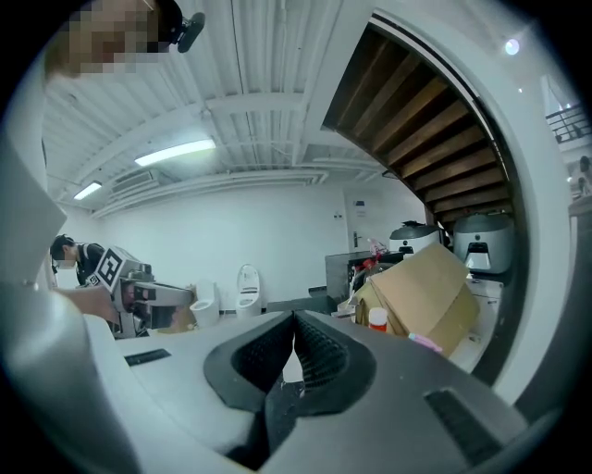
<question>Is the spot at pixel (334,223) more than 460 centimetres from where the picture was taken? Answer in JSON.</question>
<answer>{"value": false}</answer>
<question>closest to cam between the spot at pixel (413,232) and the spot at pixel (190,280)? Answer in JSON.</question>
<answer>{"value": "spot at pixel (413,232)"}</answer>
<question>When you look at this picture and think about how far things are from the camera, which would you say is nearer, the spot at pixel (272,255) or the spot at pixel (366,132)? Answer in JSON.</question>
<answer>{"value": "spot at pixel (366,132)"}</answer>
